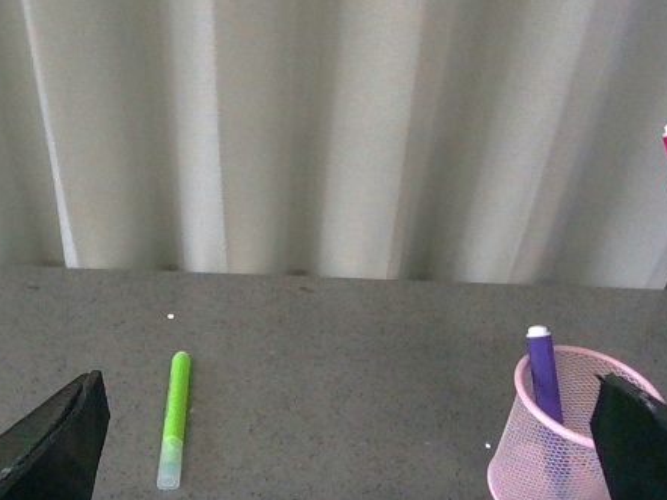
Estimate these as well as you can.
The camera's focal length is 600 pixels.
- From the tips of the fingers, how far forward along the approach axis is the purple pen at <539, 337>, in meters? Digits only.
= 0.231
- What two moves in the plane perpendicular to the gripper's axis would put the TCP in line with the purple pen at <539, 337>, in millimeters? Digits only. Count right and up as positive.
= (150, -157)
